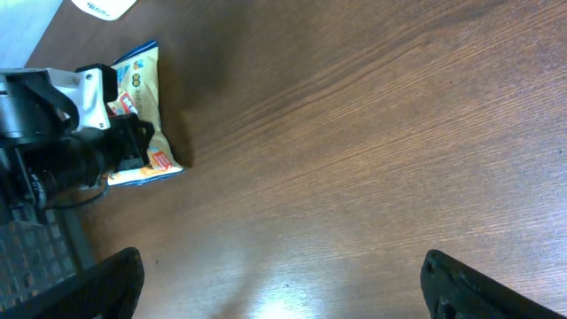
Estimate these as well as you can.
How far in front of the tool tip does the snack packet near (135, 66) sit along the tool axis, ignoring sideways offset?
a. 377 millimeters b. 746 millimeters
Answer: a
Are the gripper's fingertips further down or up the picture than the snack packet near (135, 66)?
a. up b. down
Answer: b
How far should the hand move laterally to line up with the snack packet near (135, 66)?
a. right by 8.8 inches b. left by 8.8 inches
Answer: b
